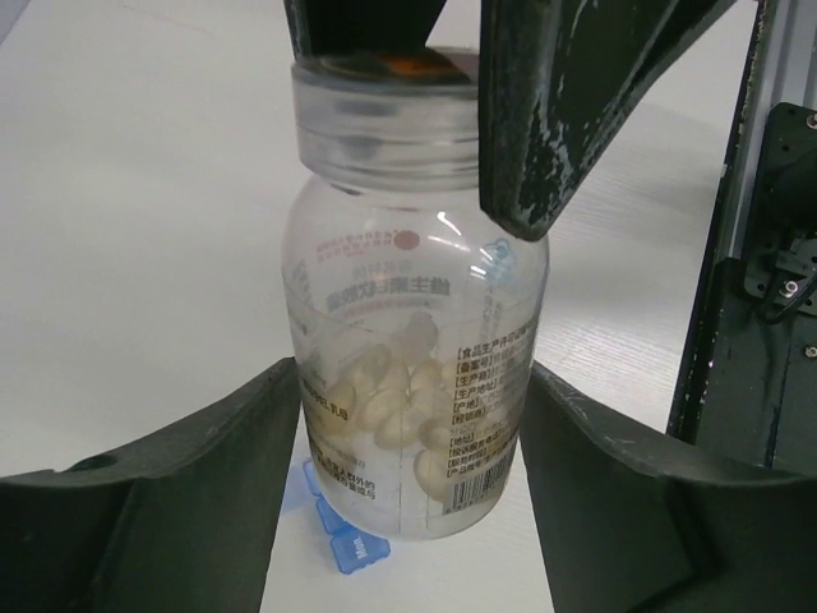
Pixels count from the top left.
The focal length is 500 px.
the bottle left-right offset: 2 mm right
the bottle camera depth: 82 mm
